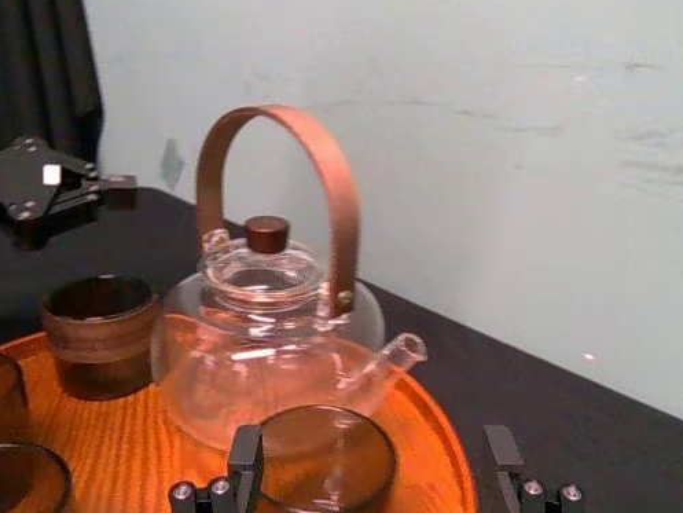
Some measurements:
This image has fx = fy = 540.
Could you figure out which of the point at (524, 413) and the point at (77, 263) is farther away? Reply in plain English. In this photo, of the point at (524, 413) and the point at (77, 263), the more distant one is the point at (77, 263).
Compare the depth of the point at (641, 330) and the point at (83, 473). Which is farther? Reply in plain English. Of the point at (641, 330) and the point at (83, 473), the more distant from the viewpoint is the point at (641, 330).
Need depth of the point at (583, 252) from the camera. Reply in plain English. The point at (583, 252) is at a depth of 39.8 cm.
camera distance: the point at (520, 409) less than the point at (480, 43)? Yes
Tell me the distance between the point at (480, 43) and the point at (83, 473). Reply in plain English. A string stretched from the point at (480, 43) to the point at (83, 473) would measure 40.2 cm.
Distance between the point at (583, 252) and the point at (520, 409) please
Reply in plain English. The 3D distance between the point at (583, 252) and the point at (520, 409) comes to 12.7 cm.
